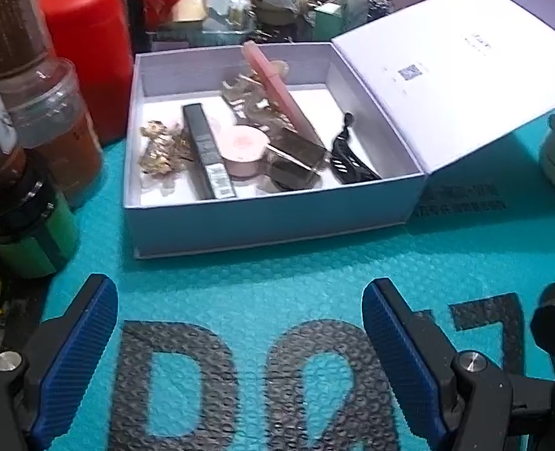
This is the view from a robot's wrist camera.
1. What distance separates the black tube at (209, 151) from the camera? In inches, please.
12.4 inches
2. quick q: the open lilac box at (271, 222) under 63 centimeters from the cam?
Yes
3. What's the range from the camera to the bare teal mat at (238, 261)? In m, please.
0.296 meters
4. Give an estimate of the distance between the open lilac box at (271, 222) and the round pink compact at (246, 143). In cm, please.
9.5 centimeters
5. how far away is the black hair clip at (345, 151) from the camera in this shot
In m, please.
0.353 meters
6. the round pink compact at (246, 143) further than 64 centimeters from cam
No
